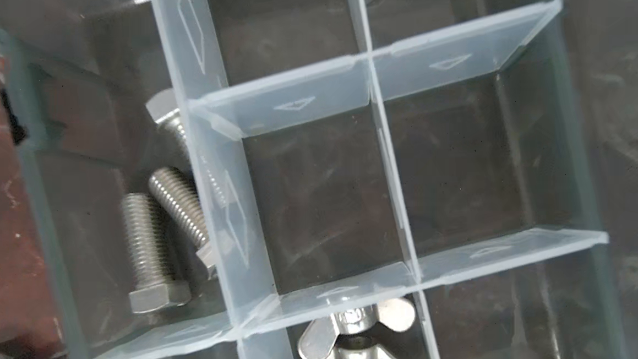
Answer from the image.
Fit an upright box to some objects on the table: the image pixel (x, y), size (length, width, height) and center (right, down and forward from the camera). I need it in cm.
1. silver nut: [155, 297], [1.9, 1.0, 3.0], [-6.6, 4.9, 17.3] cm

